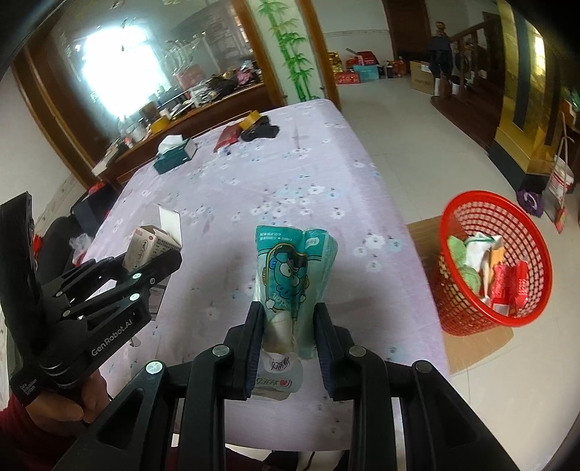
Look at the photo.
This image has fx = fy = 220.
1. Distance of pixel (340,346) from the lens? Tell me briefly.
Somewhere near 8.0 cm.
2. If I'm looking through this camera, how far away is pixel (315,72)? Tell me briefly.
Its depth is about 81.0 cm.
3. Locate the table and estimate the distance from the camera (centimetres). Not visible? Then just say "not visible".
(290,174), 41.8 cm
